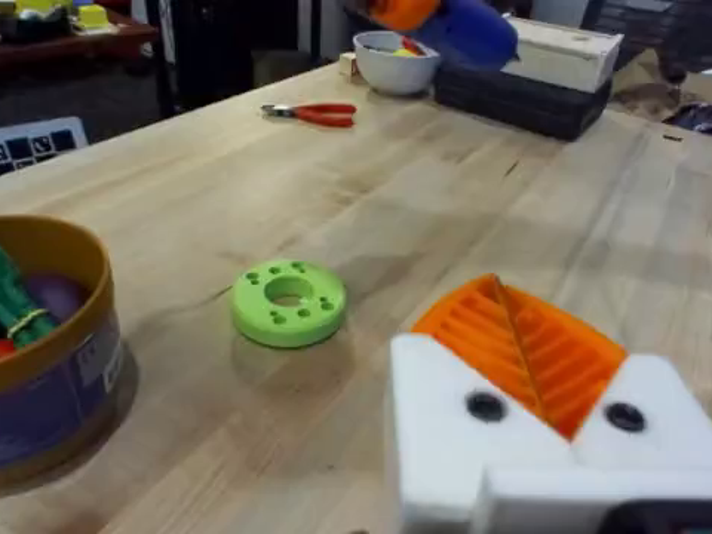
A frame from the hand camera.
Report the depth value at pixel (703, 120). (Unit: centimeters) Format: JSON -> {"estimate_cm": 111.6}
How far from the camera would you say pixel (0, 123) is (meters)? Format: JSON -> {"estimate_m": 2.861}
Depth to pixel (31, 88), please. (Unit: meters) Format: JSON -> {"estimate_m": 3.289}
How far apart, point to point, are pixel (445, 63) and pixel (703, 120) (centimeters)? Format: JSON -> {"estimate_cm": 65.7}
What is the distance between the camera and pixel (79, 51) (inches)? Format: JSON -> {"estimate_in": 53.9}
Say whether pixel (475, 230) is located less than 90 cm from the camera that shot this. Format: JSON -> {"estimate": true}
